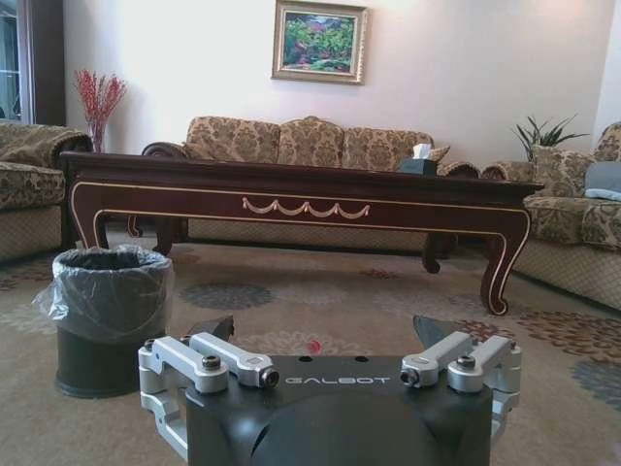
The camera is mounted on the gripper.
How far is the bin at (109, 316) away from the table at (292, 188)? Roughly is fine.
76 cm

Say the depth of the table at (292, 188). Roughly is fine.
134 cm

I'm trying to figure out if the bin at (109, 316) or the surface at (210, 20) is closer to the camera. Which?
the bin at (109, 316)

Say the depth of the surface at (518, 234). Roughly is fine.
140 cm

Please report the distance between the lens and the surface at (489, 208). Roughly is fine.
137 cm

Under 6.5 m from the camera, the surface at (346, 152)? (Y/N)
Y

